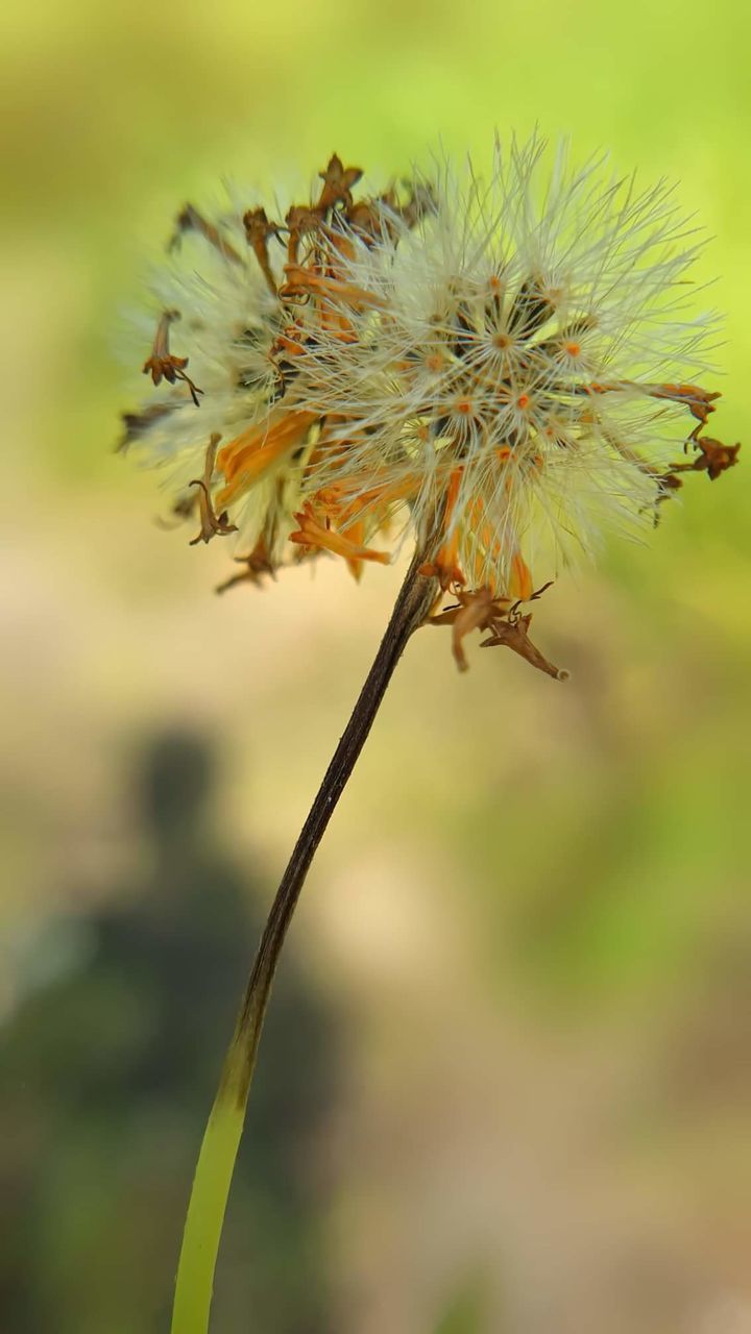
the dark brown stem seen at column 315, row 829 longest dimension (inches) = 0.8
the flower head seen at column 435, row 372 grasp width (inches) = 0.9
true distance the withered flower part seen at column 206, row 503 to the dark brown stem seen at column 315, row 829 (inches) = 0.5
